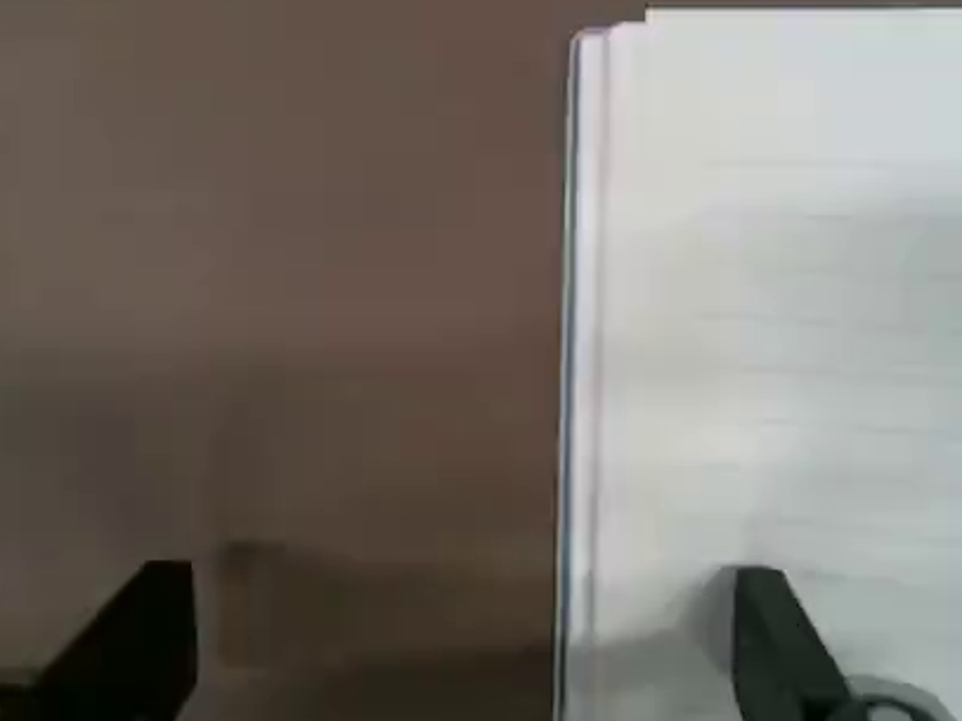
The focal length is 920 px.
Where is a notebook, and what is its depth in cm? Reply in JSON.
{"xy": [920, 273], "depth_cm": 13.9}
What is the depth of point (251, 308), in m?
0.156
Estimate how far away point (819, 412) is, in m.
0.141
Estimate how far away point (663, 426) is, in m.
0.144
